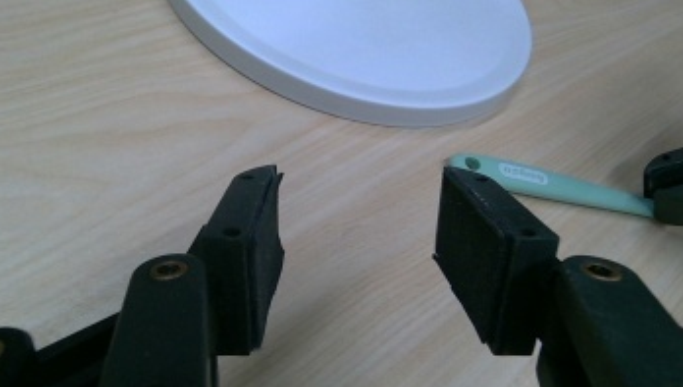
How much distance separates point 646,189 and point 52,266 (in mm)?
246

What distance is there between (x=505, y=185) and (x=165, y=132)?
14.1 centimetres

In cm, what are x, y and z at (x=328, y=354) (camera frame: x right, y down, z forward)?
(-0.4, 5.0, 13.0)

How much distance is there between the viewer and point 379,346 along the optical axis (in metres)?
0.136

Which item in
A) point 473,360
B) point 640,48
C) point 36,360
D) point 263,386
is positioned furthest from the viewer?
point 640,48

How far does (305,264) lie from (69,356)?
3.36 inches

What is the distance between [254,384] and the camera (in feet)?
0.392

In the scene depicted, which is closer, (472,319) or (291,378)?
(472,319)

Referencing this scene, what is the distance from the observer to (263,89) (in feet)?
0.597

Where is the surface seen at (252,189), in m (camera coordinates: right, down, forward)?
(-0.020, -0.001, 0.094)

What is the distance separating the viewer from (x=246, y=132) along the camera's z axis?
167 mm

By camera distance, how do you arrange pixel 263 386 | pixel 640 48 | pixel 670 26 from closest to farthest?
pixel 263 386 → pixel 640 48 → pixel 670 26

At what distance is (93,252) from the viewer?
0.413 feet

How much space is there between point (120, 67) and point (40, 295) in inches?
3.66

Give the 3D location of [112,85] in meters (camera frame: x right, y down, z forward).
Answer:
(-0.087, -0.041, 0.160)

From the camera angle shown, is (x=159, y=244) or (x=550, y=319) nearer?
(x=550, y=319)

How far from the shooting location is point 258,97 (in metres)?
0.179

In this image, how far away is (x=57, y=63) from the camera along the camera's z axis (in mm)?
159

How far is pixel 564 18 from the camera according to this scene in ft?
0.988

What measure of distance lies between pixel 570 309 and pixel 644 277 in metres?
0.153

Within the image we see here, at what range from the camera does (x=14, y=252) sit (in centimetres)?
11.9

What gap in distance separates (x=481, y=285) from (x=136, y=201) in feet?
0.361

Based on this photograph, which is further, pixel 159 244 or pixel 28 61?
pixel 28 61
